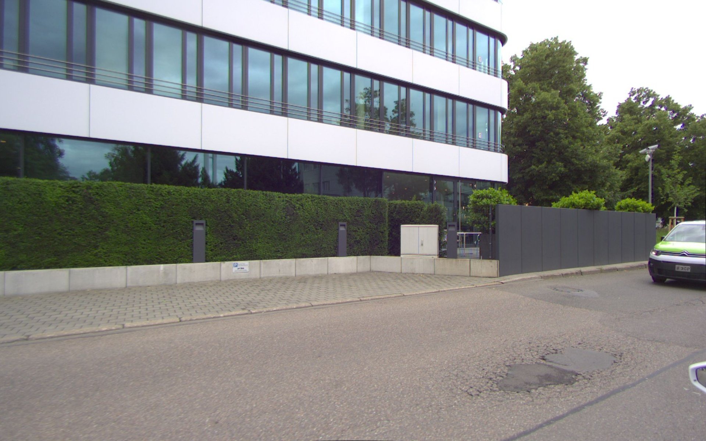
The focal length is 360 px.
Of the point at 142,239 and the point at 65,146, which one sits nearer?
the point at 142,239

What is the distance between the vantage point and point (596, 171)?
25.8 meters

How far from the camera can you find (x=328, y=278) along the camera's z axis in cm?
919

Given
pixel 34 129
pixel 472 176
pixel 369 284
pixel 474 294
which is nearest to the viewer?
pixel 474 294

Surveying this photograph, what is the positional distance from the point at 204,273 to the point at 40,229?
128 inches

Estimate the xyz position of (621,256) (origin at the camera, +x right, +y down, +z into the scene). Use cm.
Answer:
(1005, 122, 1371)

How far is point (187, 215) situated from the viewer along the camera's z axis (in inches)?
343

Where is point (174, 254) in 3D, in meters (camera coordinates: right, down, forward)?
(-4.30, 0.71, 8.61)

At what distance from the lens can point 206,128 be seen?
10.9 m

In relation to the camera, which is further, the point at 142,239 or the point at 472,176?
the point at 472,176

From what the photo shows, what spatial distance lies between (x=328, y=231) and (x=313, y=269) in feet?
3.88

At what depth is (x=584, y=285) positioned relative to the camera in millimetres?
8734

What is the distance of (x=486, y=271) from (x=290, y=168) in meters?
24.1

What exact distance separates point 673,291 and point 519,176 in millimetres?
21282

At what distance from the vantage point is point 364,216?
11.2 metres

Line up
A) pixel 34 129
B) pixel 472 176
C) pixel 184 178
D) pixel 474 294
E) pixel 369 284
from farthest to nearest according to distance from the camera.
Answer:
1. pixel 184 178
2. pixel 472 176
3. pixel 34 129
4. pixel 369 284
5. pixel 474 294

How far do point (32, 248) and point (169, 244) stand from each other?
2.45 meters

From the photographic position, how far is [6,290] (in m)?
6.97

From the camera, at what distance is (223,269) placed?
905 centimetres

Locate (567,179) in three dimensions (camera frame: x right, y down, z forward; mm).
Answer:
(15339, -3071, 26184)

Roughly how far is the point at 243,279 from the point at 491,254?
6.79 m

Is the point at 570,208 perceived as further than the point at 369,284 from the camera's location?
Yes

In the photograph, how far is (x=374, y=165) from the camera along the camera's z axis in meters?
14.3
